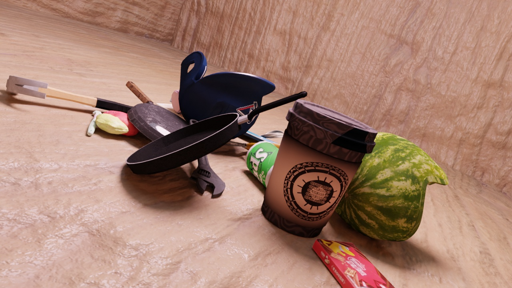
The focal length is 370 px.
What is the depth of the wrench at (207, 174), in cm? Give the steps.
Opposite edges: (198, 159), (221, 195)
Actual size across the line of sight ≈ 9.4 cm
Apparent size = sqrt((221 - 198)^2 + (195 - 159)^2) = 43 px
Depth = focal length * actual size / apparent size = 370 * 9.4 / 43 = 80.9 cm
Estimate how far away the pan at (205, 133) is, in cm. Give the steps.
Opposite edges: (130, 169), (306, 92)
Actual size across the line of sight ≈ 35.8 cm
Apparent size = sqrt((306 - 130)^2 + (169 - 92)^2) = 192 px
Depth = focal length * actual size / apparent size = 370 * 35.8 / 192 = 69.0 cm
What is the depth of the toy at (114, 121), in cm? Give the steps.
Opposite edges: (95, 124), (137, 130)
Actual size across the line of sight ≈ 9.8 cm
Apparent size = sqrt((137 - 95)^2 + (130 - 124)^2) = 42 px
Depth = focal length * actual size / apparent size = 370 * 9.8 / 42 = 86.3 cm
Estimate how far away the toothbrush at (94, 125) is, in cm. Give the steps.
Opposite edges: (98, 110), (88, 136)
Actual size across the line of sight ≈ 6.2 cm
Apparent size = sqrt((98 - 88)^2 + (136 - 110)^2) = 28 px
Depth = focal length * actual size / apparent size = 370 * 6.2 / 28 = 81.9 cm
